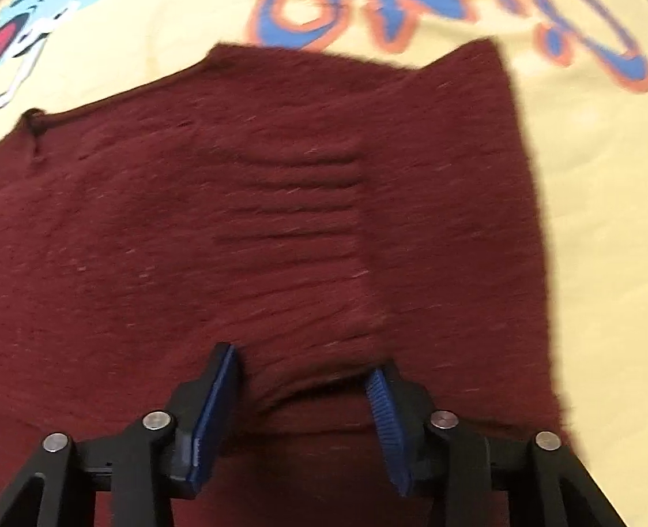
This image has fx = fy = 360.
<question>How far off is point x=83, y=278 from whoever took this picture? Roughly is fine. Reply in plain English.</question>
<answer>I'd estimate 15 cm.</answer>
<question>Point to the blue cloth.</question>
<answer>I don't see a blue cloth.</answer>
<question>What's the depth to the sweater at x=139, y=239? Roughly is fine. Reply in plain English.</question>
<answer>Maybe 15 cm.</answer>
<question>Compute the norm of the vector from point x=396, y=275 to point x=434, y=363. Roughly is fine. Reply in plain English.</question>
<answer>Best guess: 4 cm.</answer>
